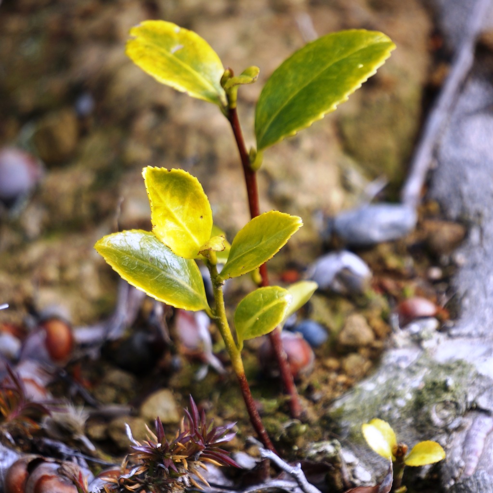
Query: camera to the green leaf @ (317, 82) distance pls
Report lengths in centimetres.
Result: ~12.9 centimetres
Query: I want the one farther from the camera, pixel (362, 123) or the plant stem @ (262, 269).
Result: pixel (362, 123)
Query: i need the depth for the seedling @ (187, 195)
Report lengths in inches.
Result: ~4.7 inches
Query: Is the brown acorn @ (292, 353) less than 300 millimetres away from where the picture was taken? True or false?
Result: true
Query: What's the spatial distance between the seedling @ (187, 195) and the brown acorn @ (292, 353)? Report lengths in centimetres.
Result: ~5.9 centimetres
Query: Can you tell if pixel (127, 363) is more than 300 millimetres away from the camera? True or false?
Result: false
